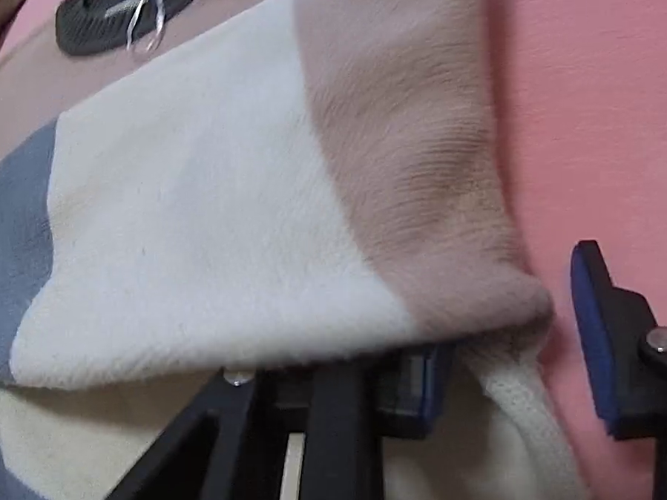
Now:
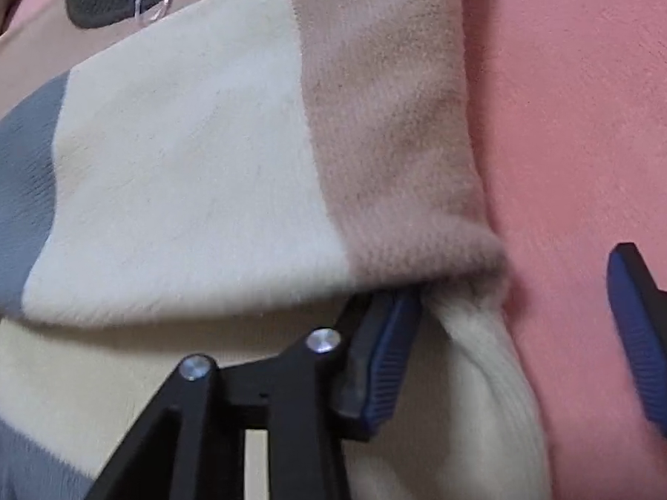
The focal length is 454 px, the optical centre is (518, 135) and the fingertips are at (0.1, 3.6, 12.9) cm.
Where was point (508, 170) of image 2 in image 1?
[537, 211]
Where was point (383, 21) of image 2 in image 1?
[403, 53]
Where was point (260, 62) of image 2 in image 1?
[267, 99]
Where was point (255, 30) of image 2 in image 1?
[259, 64]
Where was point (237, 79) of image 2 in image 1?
[243, 118]
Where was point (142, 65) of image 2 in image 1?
[137, 108]
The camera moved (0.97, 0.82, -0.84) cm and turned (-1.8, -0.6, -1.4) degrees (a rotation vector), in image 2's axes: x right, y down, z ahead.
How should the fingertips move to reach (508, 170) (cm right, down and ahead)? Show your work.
Same point in image 1: (537, 211)
Lens distortion: small
With the camera's turn undone = (537, 211) rotated by (1.8, 0.6, 1.4) degrees = (540, 197)
Parallax in x = 540 − 508 = 32 px
Pixels from centre = 540 − 518 = 22 px
Depth = (focal length × move right − pixels from centre × move ahead) ÷ parallax = (454 × 0.97 − 22 × (-0.84)) ÷ 32 = (440.38 − (-18.48)) ÷ 32 = 458.86 ÷ 32 = 14.3 cm
Right of the camera = (x − centre x) × depth ÷ focal length = (508 − 518) × 14.3 ÷ 454 = -0.3 cm
Down from the camera = (y − centre y) × depth ÷ focal length = (170 − 135) × 14.3 ÷ 454 = 1.1 cm
Offset = (right, down, depth) − fingertips = (-0.3, 1.1, 14.3) − (0.1, 3.6, 12.9) = (-0.4, -2.5, 1.4) cm
If I closed now, would that point be between the fingertips? no
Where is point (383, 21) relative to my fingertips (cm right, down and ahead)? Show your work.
Same point in image 1: (403, 53)
Lens distortion: too large to triangulate
Depth by eye ≈ 13.7 cm
Right of the camera ≈ -4.3 cm
Down from the camera ≈ -3.6 cm
Offset = (right, down, depth) − fingertips = (-4.3, -3.6, 13.7) − (0.1, 3.6, 12.9) = (-4.4, -7.2, 0.8) cm
If I closed now, would that point be between the fingertips? no
